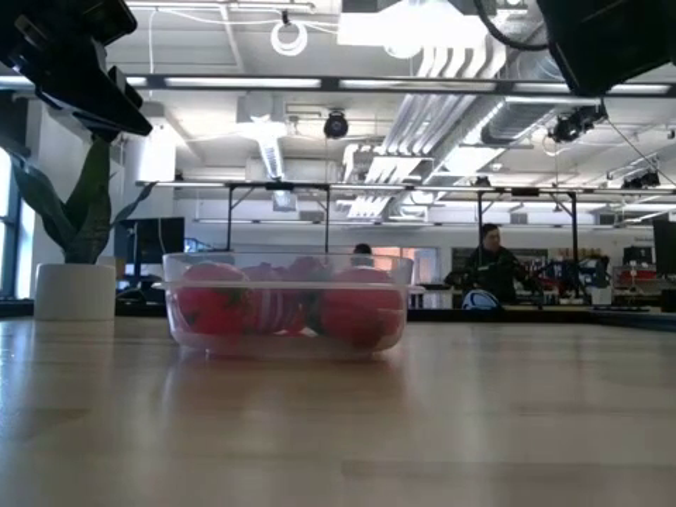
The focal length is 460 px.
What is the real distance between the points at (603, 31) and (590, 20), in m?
0.01
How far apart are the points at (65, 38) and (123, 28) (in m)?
0.07
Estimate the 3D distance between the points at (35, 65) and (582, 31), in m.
0.38
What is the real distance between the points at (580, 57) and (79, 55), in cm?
35.1
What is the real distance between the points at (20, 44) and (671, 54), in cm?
43.9
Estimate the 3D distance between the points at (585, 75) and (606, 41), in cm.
1.9
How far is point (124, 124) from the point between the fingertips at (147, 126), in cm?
1.8
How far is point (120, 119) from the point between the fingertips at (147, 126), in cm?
2.1
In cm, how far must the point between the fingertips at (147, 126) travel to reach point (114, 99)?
3.2
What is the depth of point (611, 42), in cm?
20.0
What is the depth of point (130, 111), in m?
0.38
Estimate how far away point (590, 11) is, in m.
0.19
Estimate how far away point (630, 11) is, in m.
0.19
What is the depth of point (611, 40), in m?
0.20
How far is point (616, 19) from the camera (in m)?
0.19
